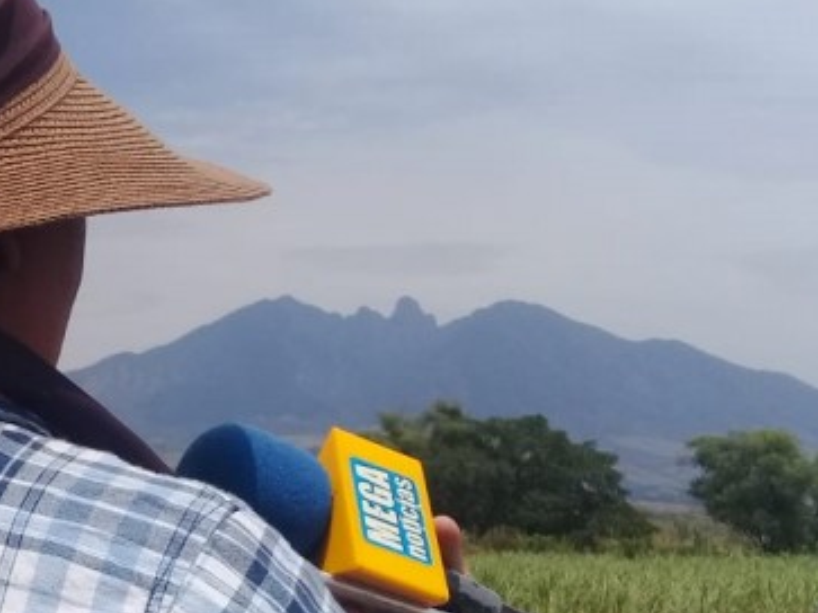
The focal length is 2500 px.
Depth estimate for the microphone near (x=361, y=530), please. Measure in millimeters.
Approximately 1290 mm.
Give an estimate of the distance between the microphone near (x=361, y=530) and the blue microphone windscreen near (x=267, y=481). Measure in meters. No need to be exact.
approx 0.06 m
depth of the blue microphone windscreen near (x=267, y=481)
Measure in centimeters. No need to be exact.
About 128 cm.
